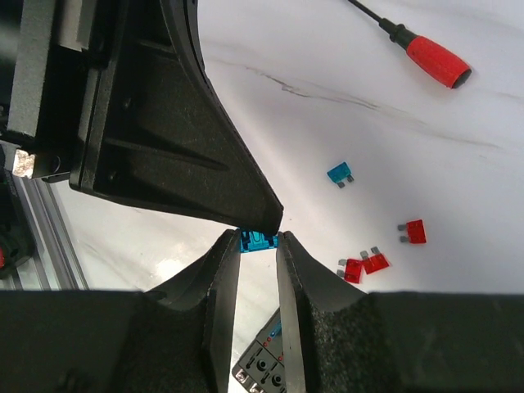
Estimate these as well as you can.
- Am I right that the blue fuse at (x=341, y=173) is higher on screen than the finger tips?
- Yes.
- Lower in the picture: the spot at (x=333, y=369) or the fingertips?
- In the picture, the spot at (x=333, y=369) appears lower than the fingertips.
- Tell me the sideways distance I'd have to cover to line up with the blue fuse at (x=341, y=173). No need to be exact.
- Estimate: 0.07 metres to the right.
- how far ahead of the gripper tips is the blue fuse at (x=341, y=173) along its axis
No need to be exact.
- 0.12 metres in the pointing direction.
